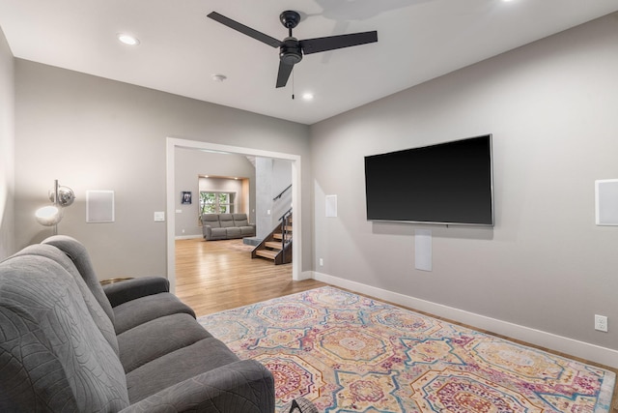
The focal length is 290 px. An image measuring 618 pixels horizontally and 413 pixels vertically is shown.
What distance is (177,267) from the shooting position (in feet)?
21.2

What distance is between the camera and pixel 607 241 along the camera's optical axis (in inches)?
94.8

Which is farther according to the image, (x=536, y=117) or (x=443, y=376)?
(x=536, y=117)

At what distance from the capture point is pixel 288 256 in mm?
6941

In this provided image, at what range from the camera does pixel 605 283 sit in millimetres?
2420

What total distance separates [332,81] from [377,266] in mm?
2604

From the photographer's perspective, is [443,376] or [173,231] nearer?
[443,376]

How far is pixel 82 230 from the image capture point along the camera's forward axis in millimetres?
3307

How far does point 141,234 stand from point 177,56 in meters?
2.14

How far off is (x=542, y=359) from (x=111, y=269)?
14.7ft

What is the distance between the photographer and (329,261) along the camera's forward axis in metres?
5.05

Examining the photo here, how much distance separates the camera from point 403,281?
3.92m

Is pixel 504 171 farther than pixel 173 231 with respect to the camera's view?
No

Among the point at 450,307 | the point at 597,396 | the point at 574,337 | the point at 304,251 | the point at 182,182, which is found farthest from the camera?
the point at 182,182

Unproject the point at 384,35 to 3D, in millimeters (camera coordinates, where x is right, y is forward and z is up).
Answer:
(690, 2643, 1556)

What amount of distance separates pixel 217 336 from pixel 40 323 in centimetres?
256

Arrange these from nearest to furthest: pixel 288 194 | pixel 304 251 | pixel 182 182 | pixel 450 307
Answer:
pixel 450 307, pixel 304 251, pixel 288 194, pixel 182 182

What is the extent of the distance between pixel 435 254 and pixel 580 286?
1.32m

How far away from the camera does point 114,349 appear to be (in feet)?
4.59

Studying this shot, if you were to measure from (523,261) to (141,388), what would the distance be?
3.26 meters

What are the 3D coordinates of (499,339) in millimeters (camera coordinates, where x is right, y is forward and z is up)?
(1890, 2877, -1321)

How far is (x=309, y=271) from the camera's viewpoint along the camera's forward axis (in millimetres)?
5355

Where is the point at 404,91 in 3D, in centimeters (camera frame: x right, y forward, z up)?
(128, 389, 154)
